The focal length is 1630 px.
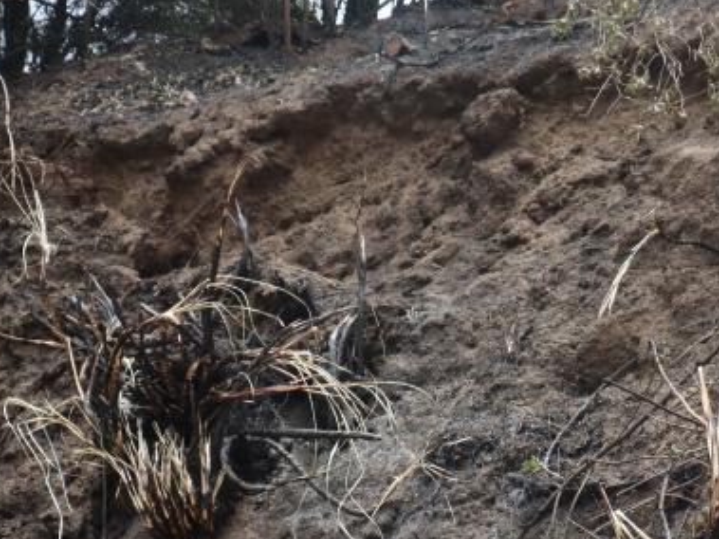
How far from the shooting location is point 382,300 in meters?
5.70

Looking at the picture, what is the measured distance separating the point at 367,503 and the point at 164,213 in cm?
220

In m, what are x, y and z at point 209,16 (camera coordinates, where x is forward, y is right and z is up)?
(7.76, -0.68, 1.16)

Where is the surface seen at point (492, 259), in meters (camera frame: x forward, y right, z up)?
(5.75, 0.47, 0.04)

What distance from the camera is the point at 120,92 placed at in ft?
23.6

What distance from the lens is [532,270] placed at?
5.52 meters

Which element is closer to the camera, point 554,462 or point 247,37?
point 554,462

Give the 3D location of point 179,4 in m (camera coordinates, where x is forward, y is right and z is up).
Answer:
(7.80, -0.82, 1.21)

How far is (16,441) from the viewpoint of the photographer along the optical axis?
5.79 m

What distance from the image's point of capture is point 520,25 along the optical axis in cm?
697

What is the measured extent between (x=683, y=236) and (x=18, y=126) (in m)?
3.11

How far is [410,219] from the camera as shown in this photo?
6166 millimetres

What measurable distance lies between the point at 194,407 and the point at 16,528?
929 millimetres

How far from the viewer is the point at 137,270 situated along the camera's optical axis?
21.2ft

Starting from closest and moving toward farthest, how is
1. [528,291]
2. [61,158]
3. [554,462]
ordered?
1. [554,462]
2. [528,291]
3. [61,158]

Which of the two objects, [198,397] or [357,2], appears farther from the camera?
[357,2]

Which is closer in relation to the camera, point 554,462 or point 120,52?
point 554,462

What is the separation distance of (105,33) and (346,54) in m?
1.31

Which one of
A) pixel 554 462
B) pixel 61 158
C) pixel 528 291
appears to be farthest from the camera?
pixel 61 158

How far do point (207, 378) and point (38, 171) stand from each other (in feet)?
6.82

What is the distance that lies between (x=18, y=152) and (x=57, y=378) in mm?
1142

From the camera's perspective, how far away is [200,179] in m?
6.67

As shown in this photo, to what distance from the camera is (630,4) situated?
18.6ft
